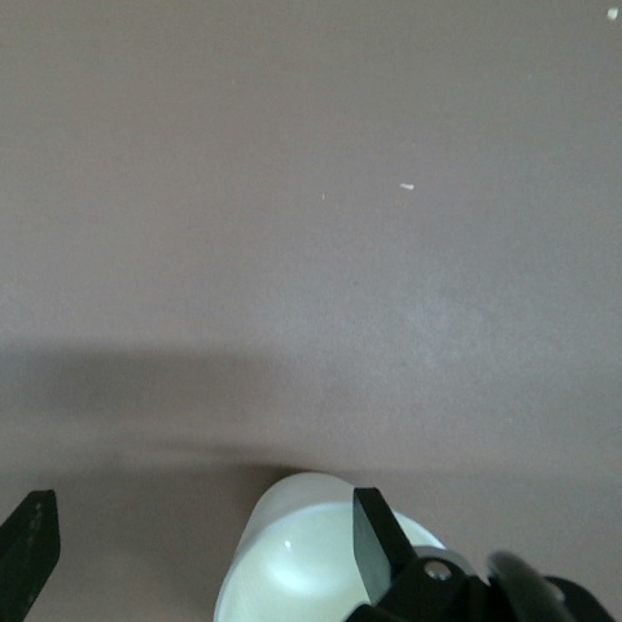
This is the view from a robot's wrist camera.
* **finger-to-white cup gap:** 8.5 cm
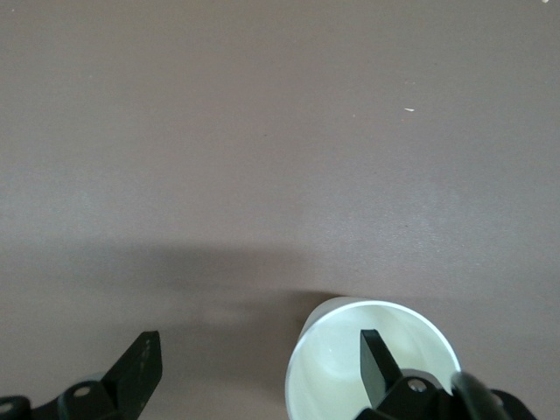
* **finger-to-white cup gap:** 7.3 cm
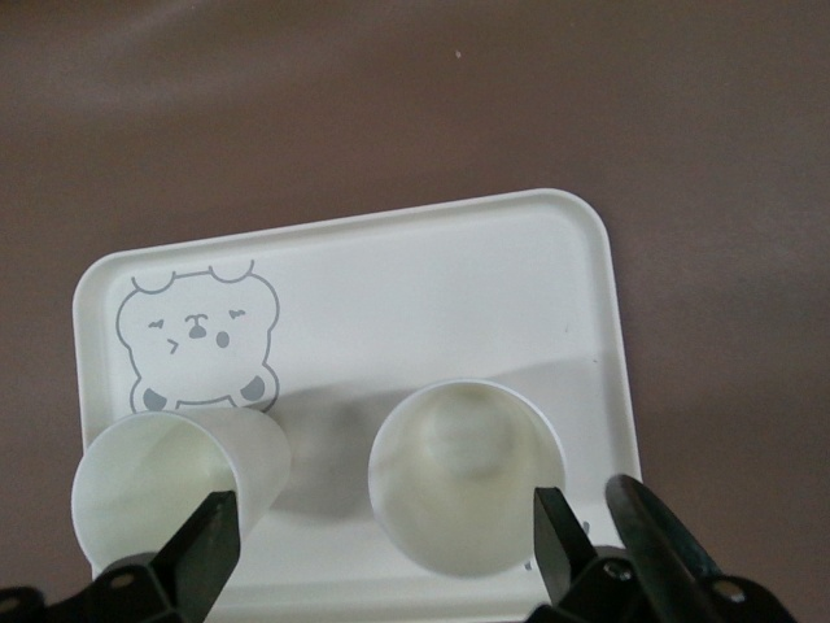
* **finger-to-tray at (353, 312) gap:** 14.0 cm
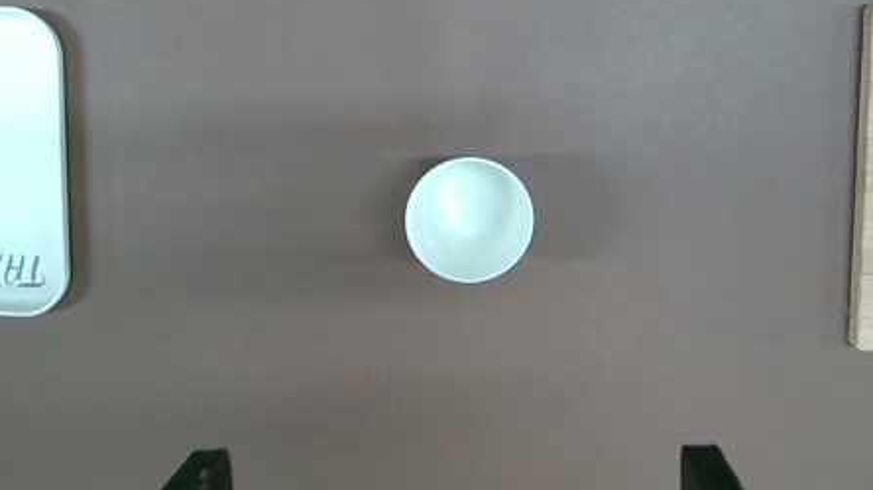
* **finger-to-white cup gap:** 37.2 cm
